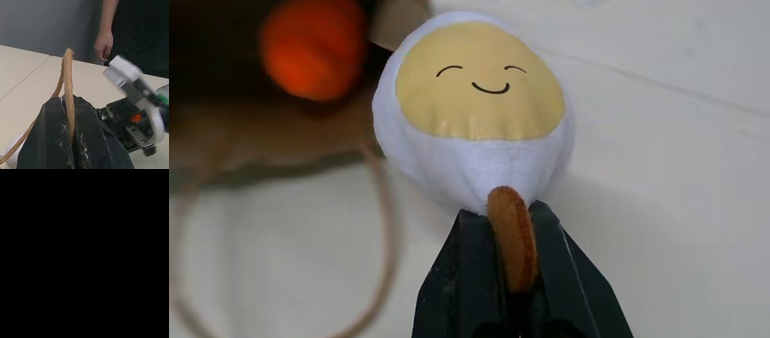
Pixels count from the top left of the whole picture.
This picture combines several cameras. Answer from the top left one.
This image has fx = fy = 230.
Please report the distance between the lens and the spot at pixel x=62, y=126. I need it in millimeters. 69 mm
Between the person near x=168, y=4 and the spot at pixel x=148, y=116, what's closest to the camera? The spot at pixel x=148, y=116
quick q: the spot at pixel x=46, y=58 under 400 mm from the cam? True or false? False
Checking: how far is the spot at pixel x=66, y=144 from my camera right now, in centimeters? 6.3 cm
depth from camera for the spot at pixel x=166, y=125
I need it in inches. 10.8 in
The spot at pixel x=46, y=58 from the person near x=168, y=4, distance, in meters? 0.515 m
